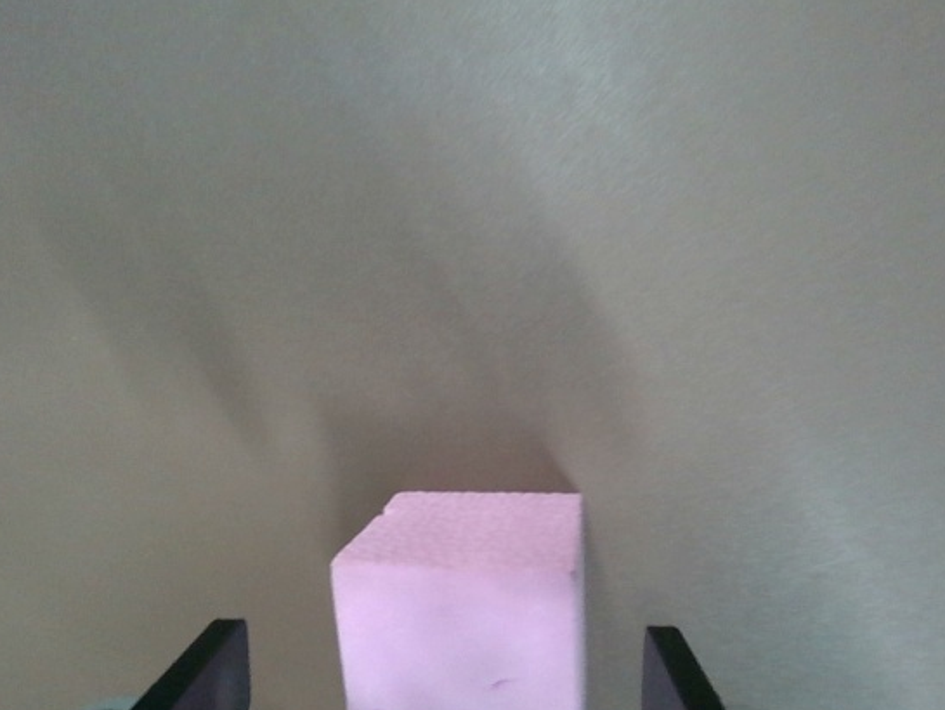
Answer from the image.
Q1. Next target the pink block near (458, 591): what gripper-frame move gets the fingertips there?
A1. Approximately 0.1 inches to the right, 0.7 inches up and 0.1 inches back.

